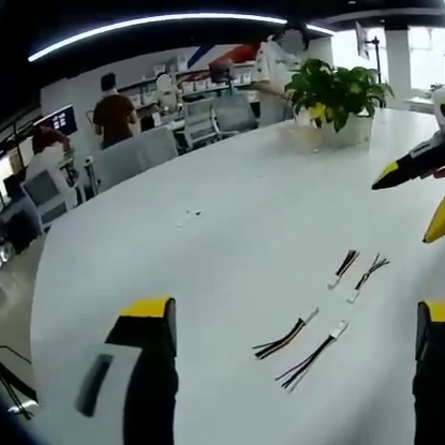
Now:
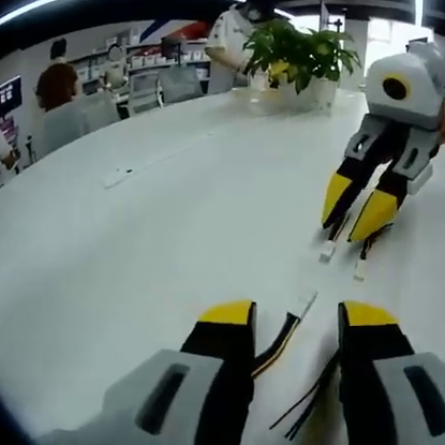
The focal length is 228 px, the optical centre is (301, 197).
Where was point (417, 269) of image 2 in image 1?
[398, 297]
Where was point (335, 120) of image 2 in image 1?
[372, 154]
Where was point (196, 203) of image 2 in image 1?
[252, 243]
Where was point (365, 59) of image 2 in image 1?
[410, 71]
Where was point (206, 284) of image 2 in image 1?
[256, 298]
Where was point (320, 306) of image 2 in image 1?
[322, 315]
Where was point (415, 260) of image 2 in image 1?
[400, 289]
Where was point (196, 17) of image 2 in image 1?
[240, 41]
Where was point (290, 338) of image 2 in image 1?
[300, 332]
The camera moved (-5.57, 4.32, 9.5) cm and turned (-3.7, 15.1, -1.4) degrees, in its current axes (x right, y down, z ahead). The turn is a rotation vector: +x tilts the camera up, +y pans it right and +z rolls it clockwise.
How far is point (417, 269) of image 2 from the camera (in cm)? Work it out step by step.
Same point in image 1: (398, 297)
Lens distortion: too large to triangulate
Depth by eye ≈ 17.9 cm
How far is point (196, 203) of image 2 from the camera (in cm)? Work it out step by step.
Same point in image 1: (252, 243)
Lens distortion: too large to triangulate
Depth by eye ≈ 24.3 cm
